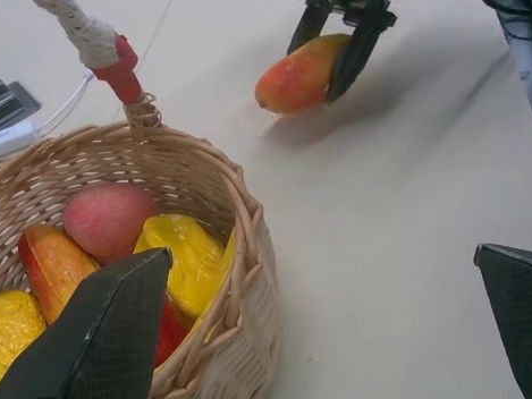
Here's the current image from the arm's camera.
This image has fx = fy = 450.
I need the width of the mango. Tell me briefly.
About 4.6 centimetres across.
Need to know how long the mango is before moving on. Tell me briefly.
Roughly 7.3 centimetres at its longest.
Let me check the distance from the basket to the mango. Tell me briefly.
They're about 23.6 centimetres apart.
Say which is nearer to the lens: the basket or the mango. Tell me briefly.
The basket, it seems.
